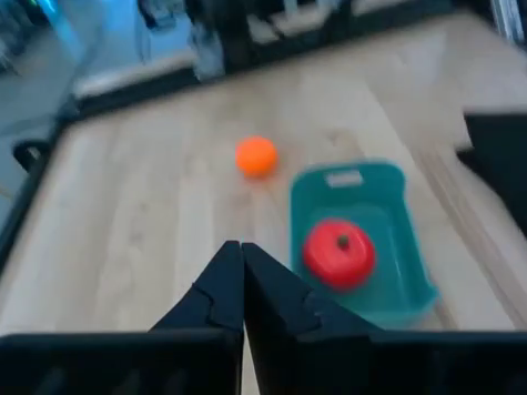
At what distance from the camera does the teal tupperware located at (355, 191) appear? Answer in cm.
35.7 centimeters
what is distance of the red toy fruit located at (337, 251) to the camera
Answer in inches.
11.3 inches
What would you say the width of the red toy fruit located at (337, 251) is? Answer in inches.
2.3 inches
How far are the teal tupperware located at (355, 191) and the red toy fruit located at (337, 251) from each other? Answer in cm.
9.4 centimeters
